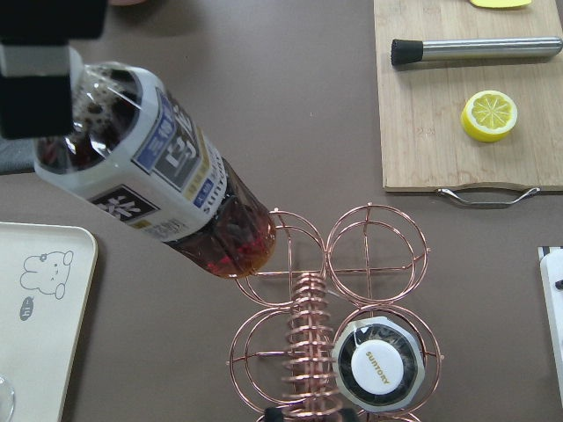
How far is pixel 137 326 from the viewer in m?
0.477

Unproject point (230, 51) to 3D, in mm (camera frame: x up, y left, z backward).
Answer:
(232, 73, -586)

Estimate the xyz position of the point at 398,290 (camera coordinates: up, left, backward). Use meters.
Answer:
(-0.087, -0.131, -0.463)

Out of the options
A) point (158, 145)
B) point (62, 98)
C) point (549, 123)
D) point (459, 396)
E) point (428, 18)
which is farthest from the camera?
point (428, 18)

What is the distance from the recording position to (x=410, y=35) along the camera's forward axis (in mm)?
558

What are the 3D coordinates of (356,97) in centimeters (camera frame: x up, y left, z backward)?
(15.5, -9.9, -54.5)

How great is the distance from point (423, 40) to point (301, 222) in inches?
11.99

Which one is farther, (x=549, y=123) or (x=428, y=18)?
(x=428, y=18)

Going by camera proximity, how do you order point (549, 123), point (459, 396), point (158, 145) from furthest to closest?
point (549, 123) → point (459, 396) → point (158, 145)

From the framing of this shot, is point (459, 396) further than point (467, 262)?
No

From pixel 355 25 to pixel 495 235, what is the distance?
34.2 cm

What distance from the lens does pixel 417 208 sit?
0.491m

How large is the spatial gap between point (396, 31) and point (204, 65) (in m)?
0.271

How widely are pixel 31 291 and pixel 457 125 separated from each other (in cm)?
56.4

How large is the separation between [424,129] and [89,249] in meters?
0.443

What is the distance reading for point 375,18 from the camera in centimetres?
57.1

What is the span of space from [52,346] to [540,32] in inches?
29.02

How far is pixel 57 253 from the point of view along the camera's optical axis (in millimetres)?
512

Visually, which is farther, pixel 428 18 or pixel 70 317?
pixel 428 18

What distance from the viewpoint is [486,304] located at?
1.478ft

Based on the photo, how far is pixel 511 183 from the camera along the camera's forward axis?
480 millimetres

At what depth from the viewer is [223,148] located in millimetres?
539

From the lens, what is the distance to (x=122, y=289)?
1.616ft
